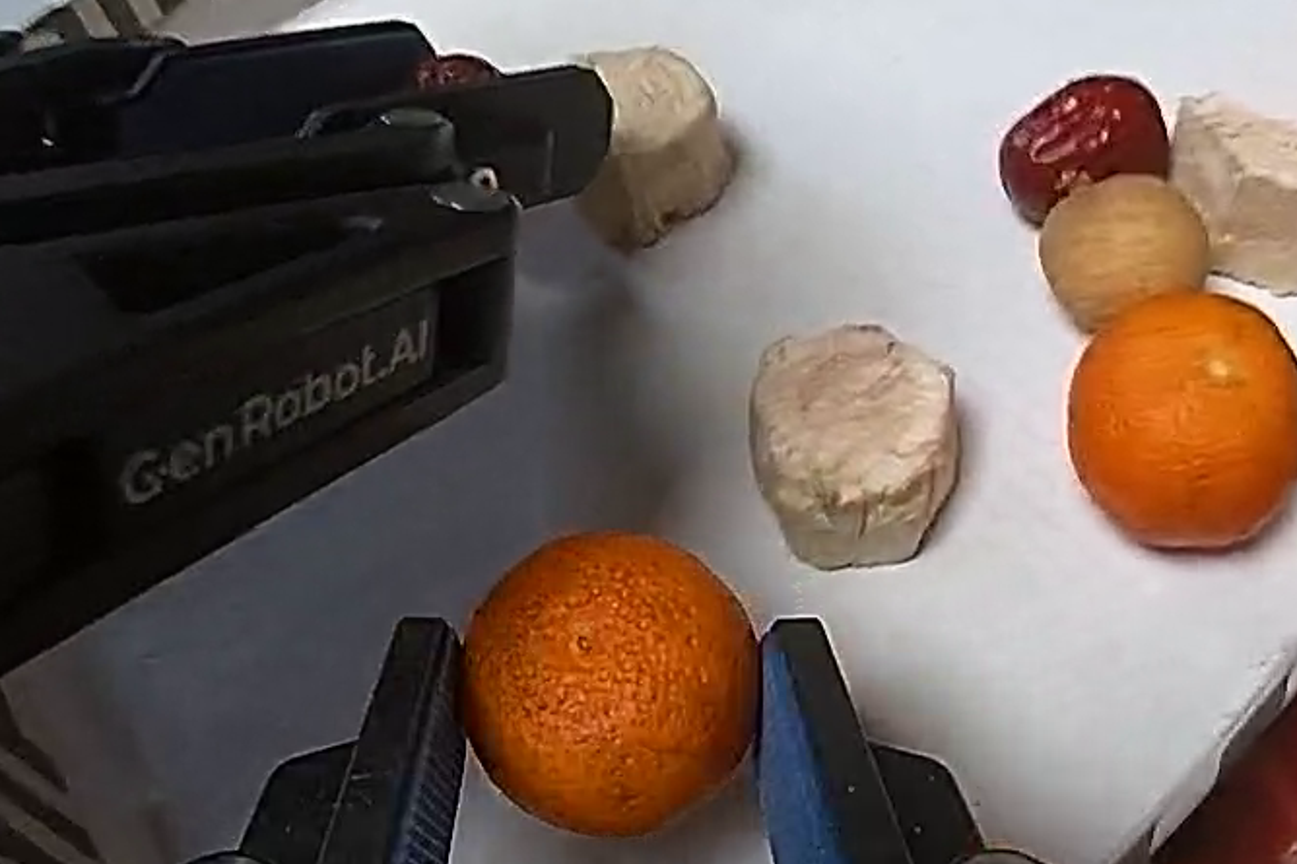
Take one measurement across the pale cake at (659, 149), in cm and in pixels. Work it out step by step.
Real size ≈ 3.1 cm
Opposite edges: (653, 243), (666, 49)
Size in the image = sqrt((666 - 653)^2 + (243 - 49)^2) = 194 px
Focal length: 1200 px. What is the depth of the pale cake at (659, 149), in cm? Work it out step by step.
Depth = focal length * real size / size in the image = 1200 * 3.1 / 194 = 19.2 cm
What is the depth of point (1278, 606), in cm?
13.4
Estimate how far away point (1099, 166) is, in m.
0.165
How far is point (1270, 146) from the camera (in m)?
0.156
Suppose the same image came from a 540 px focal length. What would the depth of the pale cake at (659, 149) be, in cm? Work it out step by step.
Depth = focal length * real size / size in the image = 540 * 3.1 / 194 = 8.6 cm
